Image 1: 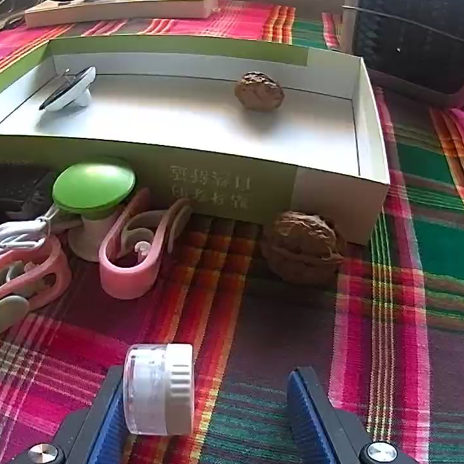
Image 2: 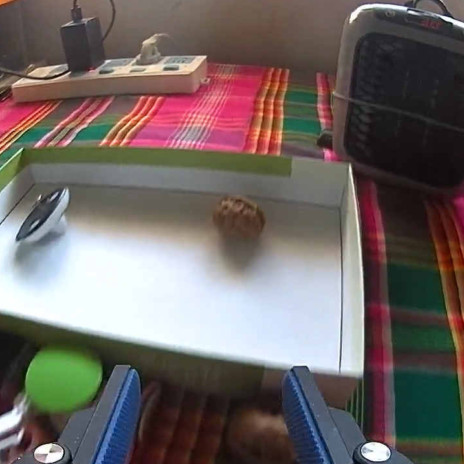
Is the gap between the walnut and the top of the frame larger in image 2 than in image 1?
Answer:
Yes.
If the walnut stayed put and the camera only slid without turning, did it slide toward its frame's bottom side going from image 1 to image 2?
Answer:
No.
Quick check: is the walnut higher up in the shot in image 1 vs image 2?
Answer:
Yes.
